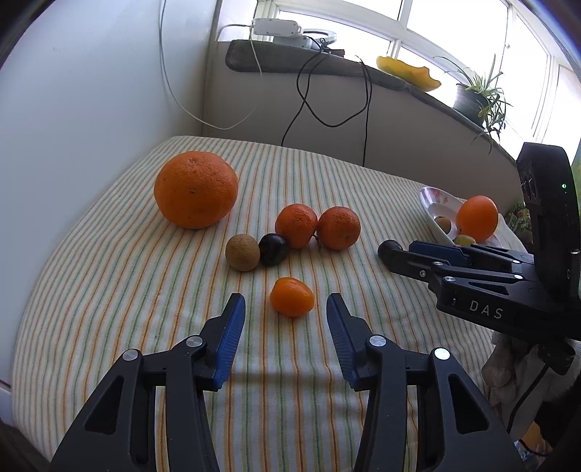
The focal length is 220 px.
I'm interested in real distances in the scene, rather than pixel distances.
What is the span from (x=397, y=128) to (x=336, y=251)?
0.452 metres

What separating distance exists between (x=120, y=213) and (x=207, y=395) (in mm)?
180

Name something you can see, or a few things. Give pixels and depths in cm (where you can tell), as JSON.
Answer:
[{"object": "yellow dish", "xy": [409, 71], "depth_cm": 35.4}, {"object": "small kumquat", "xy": [291, 297], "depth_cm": 12.8}, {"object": "brown round fruit", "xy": [242, 252], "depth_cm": 14.6}, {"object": "potted plant", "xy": [476, 96]}, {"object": "dark plum", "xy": [273, 249], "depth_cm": 16.0}]

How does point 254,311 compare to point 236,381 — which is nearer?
point 236,381

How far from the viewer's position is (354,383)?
6.4 cm

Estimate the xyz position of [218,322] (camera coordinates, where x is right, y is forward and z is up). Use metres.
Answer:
(-0.030, 0.090, -0.035)

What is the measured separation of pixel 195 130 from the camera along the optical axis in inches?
17.01

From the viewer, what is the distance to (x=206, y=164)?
15.9 cm

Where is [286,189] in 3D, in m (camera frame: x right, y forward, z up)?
(0.000, 0.247, 0.059)

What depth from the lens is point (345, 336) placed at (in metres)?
0.083

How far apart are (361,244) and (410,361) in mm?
145

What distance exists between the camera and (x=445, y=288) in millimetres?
95

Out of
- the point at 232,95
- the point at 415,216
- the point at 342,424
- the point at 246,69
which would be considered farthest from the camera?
the point at 232,95

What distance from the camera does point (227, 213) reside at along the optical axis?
0.601 ft

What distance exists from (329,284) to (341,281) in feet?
0.037

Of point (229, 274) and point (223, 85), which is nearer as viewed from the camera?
point (229, 274)

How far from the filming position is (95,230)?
0.488 feet

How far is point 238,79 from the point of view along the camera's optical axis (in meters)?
0.388
